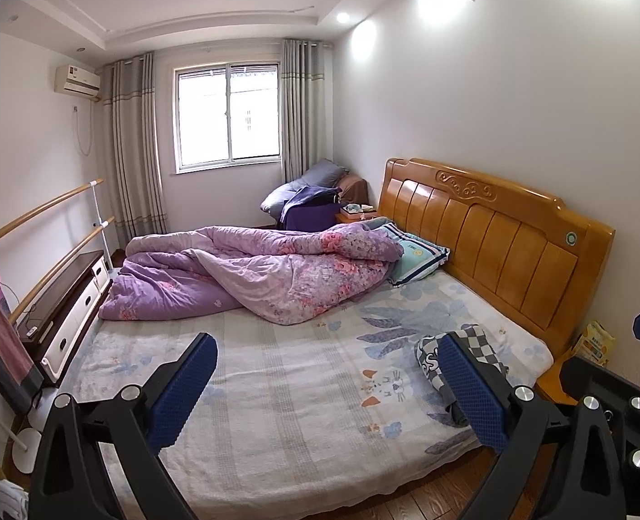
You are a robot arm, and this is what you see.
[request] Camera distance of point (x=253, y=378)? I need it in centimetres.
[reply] 85.8 centimetres
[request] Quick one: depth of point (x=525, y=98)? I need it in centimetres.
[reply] 86.2 centimetres
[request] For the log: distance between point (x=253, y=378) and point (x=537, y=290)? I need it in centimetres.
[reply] 115.7 centimetres
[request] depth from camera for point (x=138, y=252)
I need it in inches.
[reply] 58.9 inches
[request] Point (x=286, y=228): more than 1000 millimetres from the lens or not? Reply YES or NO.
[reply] YES
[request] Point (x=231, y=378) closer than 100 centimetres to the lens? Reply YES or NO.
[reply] YES
